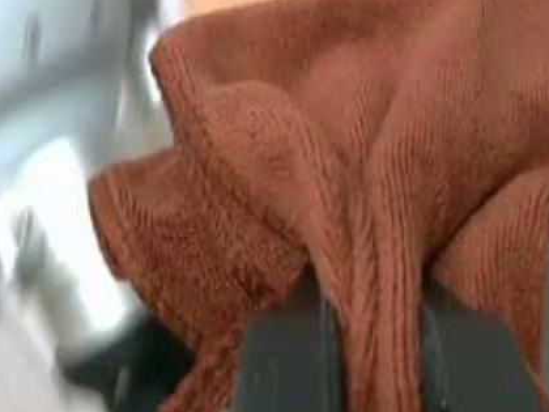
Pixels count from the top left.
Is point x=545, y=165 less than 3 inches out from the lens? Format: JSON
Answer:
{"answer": false}
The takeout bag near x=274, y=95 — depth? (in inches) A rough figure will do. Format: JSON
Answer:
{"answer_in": null}
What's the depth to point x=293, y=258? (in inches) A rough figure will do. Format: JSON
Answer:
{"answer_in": 6}
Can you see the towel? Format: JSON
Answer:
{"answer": true}
